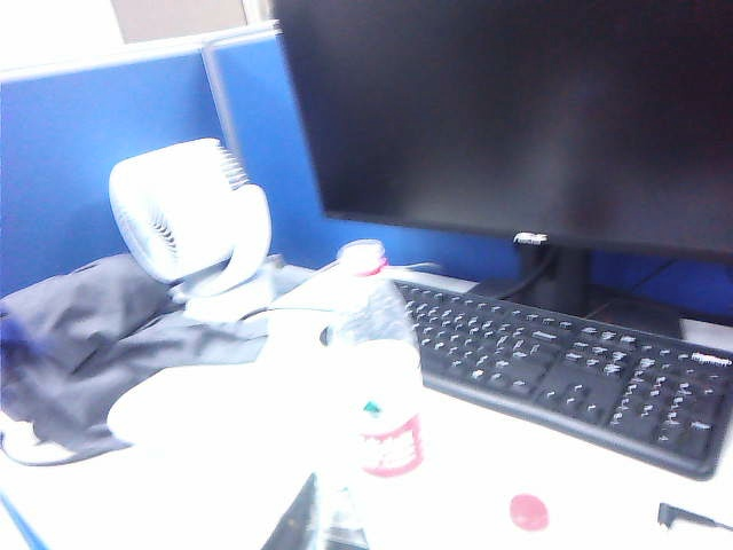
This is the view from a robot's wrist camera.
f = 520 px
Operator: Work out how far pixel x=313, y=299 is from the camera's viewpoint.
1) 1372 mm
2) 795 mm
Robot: 2) 795 mm
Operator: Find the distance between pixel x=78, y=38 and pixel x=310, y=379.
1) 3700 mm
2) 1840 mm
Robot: 2) 1840 mm
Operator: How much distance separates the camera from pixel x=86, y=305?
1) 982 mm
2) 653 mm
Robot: 2) 653 mm
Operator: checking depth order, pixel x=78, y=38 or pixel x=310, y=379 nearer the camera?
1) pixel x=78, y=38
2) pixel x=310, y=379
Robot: 2) pixel x=310, y=379
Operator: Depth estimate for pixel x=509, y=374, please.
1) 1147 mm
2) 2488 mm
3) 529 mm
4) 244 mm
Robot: 3) 529 mm
